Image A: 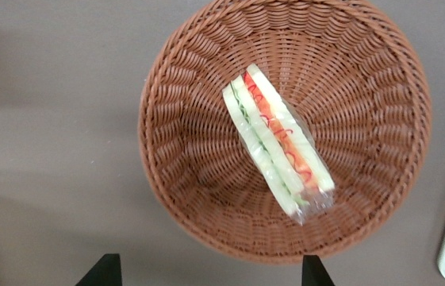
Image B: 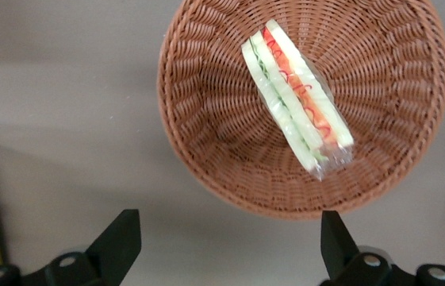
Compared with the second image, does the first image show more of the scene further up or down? up
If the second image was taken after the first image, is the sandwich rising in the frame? yes
